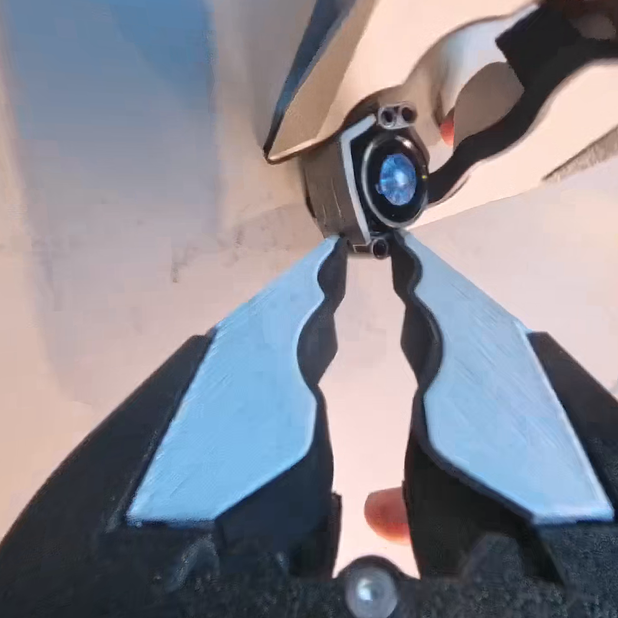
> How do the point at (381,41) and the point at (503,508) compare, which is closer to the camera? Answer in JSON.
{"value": "point at (503,508)"}
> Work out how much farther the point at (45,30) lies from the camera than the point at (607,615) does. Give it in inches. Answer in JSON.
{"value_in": 3.0}
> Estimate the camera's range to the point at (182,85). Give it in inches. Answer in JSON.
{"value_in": 5.6}
